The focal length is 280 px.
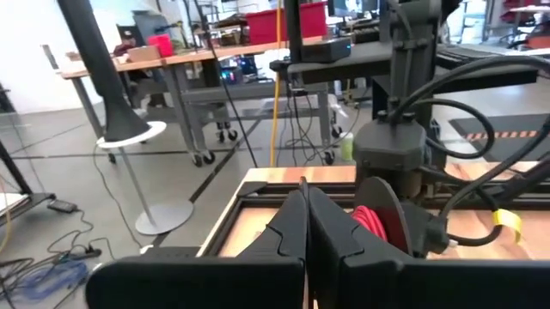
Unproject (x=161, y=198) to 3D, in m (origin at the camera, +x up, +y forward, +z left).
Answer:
(-0.324, 2.166, 0.901)

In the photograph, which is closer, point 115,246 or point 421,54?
point 421,54

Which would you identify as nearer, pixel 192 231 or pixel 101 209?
pixel 192 231

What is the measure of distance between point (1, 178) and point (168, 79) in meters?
1.680

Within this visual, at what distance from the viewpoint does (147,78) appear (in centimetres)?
327.3

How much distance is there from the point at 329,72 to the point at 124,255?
1.563 metres

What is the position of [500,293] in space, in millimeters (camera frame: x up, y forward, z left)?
(-17, 35, -29)

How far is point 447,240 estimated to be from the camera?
7.42 inches

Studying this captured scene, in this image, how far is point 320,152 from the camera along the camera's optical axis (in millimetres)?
2397

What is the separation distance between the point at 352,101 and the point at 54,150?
3719 mm

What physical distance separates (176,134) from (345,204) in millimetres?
3269

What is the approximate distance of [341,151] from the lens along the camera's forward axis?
2418 millimetres

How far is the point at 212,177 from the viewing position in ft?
7.730

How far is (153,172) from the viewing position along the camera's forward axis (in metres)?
2.641

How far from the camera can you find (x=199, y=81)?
2578 mm

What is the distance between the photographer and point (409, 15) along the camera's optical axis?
296 millimetres

